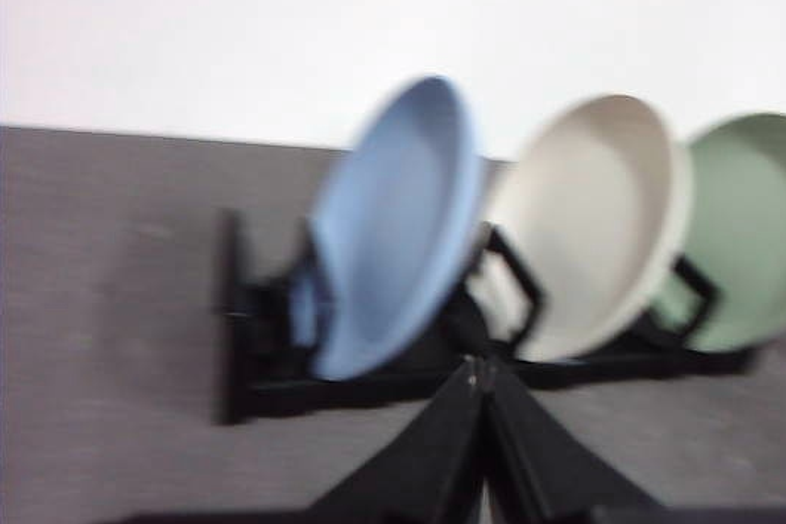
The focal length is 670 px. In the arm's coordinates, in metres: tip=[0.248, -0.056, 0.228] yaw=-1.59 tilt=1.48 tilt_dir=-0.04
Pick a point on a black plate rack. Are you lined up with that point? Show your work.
Black plate rack: at (266, 377)
Spot straight below the gripper: below the image
Gap right in the image ~ -0.091 m
Gap up in the image ~ 0.220 m
Image right, in the arm's axes = (cos(yaw), sin(yaw)) = (cos(-1.59), sin(-1.59)) = (-0.019, -1.000)
Image up, in the arm's axes = (-sin(yaw), cos(yaw)) = (1.000, -0.019)
Move = gap right * image right + gap up * image up = -0.091 * (-0.019, -1.000) + 0.220 * (1.000, -0.019) = (0.222, 0.087) m
New position = tip + move = (0.248, -0.056) + (0.222, 0.087) = (0.470, 0.031) m
Length of the move = sqrt(0.222**2 + 0.087**2) = 0.238 m
Lined up (within 0.02 m)? 0.238 >= 0.02, so no
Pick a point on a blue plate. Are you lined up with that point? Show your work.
Blue plate: at (393, 214)
Spot straight below the gripper: below the image
Gap right in the image ~ -0.039 m
Gap up in the image ~ 0.306 m
Image right, in the arm's axes = (cos(yaw), sin(yaw)) = (cos(-1.59), sin(-1.59)) = (-0.019, -1.000)
Image up, in the arm's axes = (-sin(yaw), cos(yaw)) = (1.000, -0.019)
Move = gap right * image right + gap up * image up = -0.039 * (-0.019, -1.000) + 0.306 * (1.000, -0.019) = (0.307, 0.033) m
New position = tip + move = (0.248, -0.056) + (0.307, 0.033) = (0.555, -0.023) m
Length of the move = sqrt(0.307**2 + 0.033**2) = 0.309 m
Lined up (within 0.02 m)? 0.309 >= 0.02, so no
